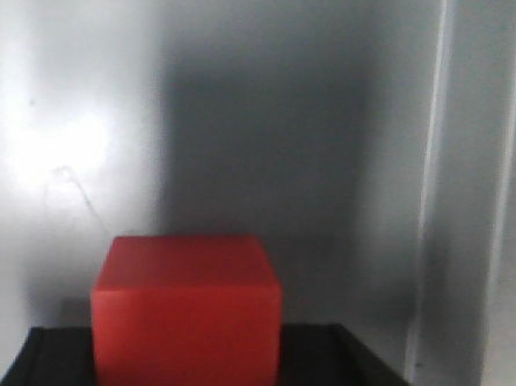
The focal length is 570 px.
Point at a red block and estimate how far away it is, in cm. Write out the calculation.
Position in the image: (187, 306)
Endpoints: (94, 344), (278, 344)
Size in pixels = 278 - 94 = 184 px
Physical size ~ 3.5 cm
Depth = focal length * physical size / size in pixels = 570 * 3.5 / 184 = 10.8 cm
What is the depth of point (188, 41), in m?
0.13
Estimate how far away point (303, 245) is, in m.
0.14
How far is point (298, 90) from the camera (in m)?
0.13
